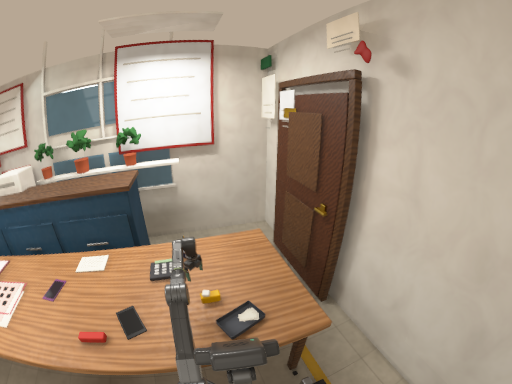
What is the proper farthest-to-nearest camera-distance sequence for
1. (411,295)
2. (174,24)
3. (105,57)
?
1. (105,57)
2. (174,24)
3. (411,295)

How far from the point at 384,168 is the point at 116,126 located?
3215mm

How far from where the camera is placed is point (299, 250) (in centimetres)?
250.9

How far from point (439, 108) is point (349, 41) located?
840 mm

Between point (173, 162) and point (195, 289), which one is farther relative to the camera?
point (173, 162)

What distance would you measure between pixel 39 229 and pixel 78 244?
519 millimetres

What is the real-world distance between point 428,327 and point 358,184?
4.394ft

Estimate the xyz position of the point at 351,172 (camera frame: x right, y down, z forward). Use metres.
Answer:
(0.775, -0.158, 1.673)

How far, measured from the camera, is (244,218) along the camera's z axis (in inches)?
153.92

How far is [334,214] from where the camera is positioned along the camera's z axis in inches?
73.80

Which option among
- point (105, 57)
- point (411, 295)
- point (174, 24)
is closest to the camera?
point (411, 295)

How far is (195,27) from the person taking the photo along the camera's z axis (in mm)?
1948

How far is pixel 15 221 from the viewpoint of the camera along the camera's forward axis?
4.504 feet

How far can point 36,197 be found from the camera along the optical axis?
146.9cm

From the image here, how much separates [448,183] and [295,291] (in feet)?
4.038

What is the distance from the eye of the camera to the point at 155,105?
267.2 cm

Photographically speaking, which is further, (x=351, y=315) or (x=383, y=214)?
(x=351, y=315)

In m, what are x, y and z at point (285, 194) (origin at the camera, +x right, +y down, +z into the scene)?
(0.364, 0.031, 2.706)

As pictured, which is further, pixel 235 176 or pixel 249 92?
pixel 235 176

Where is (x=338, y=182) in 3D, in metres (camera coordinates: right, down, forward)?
(0.698, -0.080, 1.777)

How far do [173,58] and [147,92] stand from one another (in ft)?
1.952

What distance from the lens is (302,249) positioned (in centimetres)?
243.9

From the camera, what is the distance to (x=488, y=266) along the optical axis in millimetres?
694
